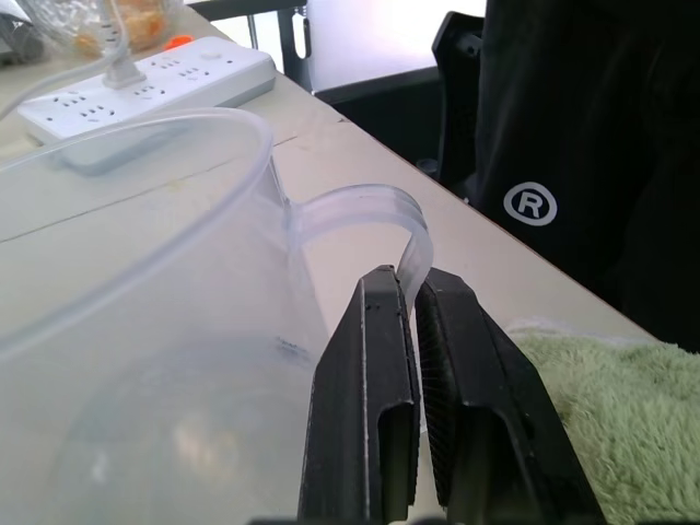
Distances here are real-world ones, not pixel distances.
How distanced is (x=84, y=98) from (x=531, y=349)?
0.34 metres

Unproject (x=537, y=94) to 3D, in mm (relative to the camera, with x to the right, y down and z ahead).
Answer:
(148, -127, 331)

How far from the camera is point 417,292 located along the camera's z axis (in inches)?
3.31

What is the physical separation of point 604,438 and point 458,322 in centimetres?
6.0

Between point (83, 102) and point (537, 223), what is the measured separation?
384 mm

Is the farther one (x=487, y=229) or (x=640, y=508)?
(x=487, y=229)

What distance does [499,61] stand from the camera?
1.191ft

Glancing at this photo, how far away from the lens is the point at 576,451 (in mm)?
101

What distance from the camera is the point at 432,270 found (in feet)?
0.28

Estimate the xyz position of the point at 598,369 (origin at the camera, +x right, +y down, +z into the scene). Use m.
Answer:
(0.070, 0.031, 0.119)

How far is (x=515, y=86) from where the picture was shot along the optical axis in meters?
0.35

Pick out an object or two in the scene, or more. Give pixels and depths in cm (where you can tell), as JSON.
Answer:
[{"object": "green cloth", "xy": [613, 415], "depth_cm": 10.3}, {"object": "clear plastic cup", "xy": [142, 361]}]

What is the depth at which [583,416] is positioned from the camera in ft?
0.35

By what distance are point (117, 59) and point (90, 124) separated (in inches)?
3.46

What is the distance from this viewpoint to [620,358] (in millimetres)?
130

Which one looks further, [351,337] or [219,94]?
[219,94]

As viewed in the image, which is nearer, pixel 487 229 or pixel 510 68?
pixel 487 229

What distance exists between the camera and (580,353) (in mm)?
126
